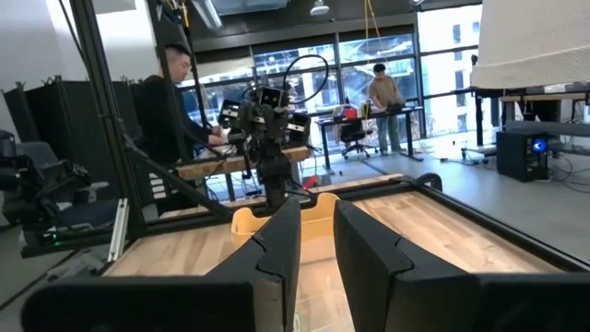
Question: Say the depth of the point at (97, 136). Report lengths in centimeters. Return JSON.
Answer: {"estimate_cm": 269.7}

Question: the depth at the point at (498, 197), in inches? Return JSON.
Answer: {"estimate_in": 100.2}

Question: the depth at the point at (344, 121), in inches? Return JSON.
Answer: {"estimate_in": 143.7}

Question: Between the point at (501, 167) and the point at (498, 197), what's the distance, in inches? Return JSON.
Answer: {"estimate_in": 30.7}

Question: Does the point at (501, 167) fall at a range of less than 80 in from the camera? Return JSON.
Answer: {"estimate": false}

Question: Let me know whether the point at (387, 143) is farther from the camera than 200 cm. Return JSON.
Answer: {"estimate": true}

